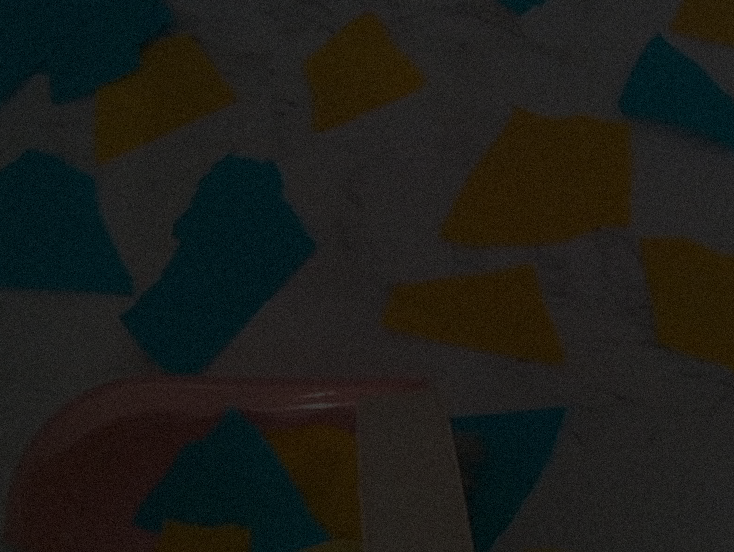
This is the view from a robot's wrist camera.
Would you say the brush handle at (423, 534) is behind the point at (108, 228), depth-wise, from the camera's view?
nope
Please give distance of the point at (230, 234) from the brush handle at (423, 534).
It comes to 0.231 m.
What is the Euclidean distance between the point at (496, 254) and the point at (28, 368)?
Best guess: 0.187 m.
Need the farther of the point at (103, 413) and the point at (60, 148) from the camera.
The point at (60, 148) is further away.
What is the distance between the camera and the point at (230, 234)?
About 0.305 m.
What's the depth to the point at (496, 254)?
0.279 m or so.
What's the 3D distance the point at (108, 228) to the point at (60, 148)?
That's roughly 0.052 m.
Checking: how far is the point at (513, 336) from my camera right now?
Looks like 0.264 m.
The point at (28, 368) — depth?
Around 0.297 m.
